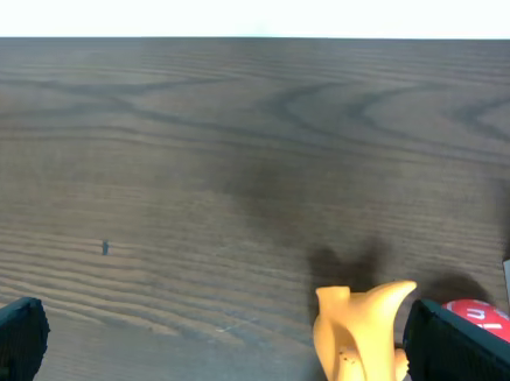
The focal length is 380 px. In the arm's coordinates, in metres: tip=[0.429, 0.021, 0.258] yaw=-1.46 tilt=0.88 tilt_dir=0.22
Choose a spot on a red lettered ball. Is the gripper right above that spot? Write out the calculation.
Red lettered ball: pixel (476, 311)
Spot straight below the gripper: (253, 344)
Error right in the picture ≈ 0.163 m
Error up in the picture ≈ 0.020 m
Picture right, in the arm's axes = (cos(yaw), sin(yaw)) = (cos(-1.46), sin(-1.46)) = (0.111, -0.994)
Picture up, in the arm's axes = (-sin(yaw), cos(yaw)) = (0.994, 0.111)
Move = error right * picture right + error up * picture up = 0.163 * (0.111, -0.994) + 0.020 * (0.994, 0.111) = (0.038, -0.160) m
Goal = tip + move = (0.429, 0.021) + (0.038, -0.160) = (0.467, -0.139) m
Distance to move = sqrt(0.038^2 + (-0.160)^2) = 0.164 m
Lined up (within 0.02 m)? 0.164 >= 0.02, so no
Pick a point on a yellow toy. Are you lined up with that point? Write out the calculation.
Yellow toy: pixel (364, 366)
Spot straight below the gripper: (253, 344)
Error right in the picture ≈ 0.078 m
Error up in the picture ≈ -0.016 m
Picture right, in the arm's axes = (cos(yaw), sin(yaw)) = (cos(-1.46), sin(-1.46)) = (0.111, -0.994)
Picture up, in the arm's axes = (-sin(yaw), cos(yaw)) = (0.994, 0.111)
Move = error right * picture right + error up * picture up = 0.078 * (0.111, -0.994) + (-0.016) * (0.994, 0.111) = (-0.007, -0.079) m
Goal = tip + move = (0.429, 0.021) + (-0.007, -0.079) = (0.422, -0.058) m
Distance to move = sqrt((-0.007)^2 + (-0.079)^2) = 0.079 m
Lined up (within 0.02 m)? 0.079 >= 0.02, so no
